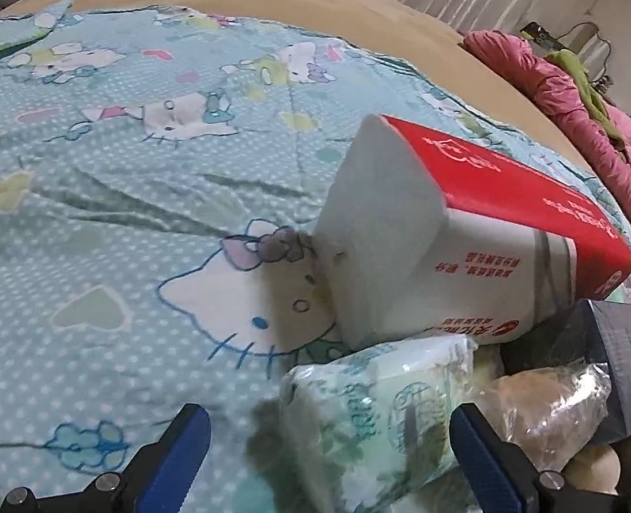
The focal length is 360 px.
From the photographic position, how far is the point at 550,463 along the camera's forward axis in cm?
10.0

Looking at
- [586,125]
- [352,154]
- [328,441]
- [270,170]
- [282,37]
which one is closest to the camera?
[328,441]

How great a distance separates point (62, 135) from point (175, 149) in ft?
0.24

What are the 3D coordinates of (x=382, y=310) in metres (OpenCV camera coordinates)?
(0.025, 0.020, 0.128)

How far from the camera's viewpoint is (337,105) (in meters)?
0.31

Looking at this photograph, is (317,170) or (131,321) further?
(317,170)

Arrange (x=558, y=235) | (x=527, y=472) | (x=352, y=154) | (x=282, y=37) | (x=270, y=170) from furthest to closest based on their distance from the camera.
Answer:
(x=282, y=37) > (x=270, y=170) > (x=352, y=154) > (x=558, y=235) > (x=527, y=472)

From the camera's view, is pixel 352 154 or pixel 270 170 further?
pixel 270 170

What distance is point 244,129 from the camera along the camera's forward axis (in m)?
0.23

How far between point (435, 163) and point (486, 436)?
3.45 inches

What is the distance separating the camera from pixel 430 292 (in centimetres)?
11.8

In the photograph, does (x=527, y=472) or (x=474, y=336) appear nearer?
(x=527, y=472)

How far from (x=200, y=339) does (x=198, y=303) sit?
0.66 inches

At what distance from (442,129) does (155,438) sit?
0.39 metres

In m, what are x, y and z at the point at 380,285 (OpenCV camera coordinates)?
(0.024, 0.010, 0.129)

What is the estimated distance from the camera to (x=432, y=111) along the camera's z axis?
0.39m

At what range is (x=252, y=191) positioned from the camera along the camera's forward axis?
0.19 meters

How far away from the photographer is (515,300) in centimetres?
13.6

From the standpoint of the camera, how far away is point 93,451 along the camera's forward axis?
84 mm

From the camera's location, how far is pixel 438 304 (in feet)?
0.41

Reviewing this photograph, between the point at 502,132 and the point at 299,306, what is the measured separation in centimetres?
47.7

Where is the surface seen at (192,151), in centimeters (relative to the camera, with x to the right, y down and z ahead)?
(-7.1, -6.3, 19.2)

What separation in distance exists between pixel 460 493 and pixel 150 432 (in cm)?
13.0
